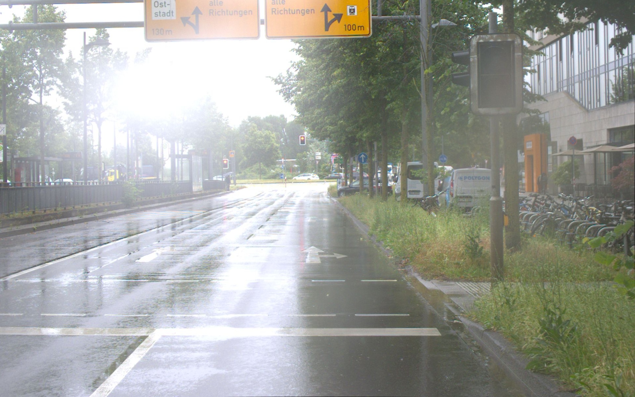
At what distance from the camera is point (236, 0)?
3182 centimetres

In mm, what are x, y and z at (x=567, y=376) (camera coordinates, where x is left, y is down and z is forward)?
(-1718, 1233, 7713)

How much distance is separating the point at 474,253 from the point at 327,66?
29179mm

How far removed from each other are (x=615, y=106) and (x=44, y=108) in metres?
35.4

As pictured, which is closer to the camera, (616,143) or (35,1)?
(35,1)

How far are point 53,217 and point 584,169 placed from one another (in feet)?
133

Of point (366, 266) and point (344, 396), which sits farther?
point (366, 266)

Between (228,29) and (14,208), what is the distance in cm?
765

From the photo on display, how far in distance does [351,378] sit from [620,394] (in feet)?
86.2

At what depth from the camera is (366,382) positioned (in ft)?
106

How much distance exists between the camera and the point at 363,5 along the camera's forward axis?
3178cm

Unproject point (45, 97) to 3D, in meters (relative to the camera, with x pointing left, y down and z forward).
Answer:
(8.77, -3.12, 36.76)

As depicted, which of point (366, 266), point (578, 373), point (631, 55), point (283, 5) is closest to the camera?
point (578, 373)

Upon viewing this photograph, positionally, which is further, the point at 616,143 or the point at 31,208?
the point at 616,143

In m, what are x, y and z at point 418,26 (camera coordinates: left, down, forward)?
(-2.89, -4.67, 31.73)

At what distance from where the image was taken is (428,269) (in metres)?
17.2

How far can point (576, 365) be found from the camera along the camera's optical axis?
304 inches

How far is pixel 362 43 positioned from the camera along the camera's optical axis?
126ft

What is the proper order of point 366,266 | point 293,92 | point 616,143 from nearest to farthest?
point 293,92, point 616,143, point 366,266

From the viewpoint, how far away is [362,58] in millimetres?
38688

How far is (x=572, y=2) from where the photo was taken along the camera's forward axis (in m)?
17.7

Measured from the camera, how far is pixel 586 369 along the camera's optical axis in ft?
25.0

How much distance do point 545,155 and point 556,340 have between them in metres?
72.2
